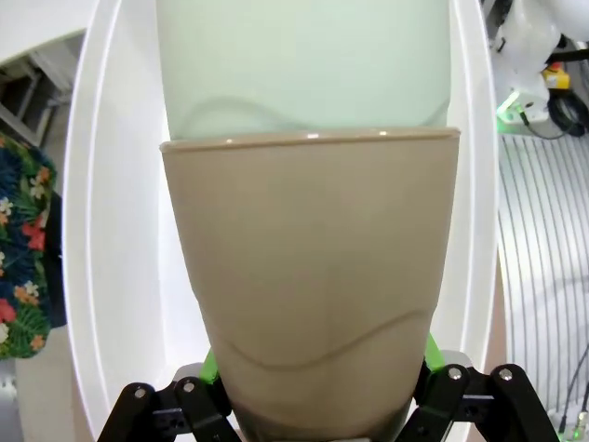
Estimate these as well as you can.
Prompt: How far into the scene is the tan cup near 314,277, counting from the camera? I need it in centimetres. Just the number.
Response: 6.4

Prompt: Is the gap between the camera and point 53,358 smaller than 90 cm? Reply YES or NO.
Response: NO

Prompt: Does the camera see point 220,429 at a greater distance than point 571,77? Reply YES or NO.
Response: NO

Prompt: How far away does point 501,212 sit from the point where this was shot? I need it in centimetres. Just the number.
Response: 57.1

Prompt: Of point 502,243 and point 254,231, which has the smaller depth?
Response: point 254,231

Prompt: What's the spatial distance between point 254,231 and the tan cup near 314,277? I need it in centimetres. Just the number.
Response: 1.5

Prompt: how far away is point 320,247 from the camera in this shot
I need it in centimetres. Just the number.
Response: 6.1

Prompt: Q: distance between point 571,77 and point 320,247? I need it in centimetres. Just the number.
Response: 110.0

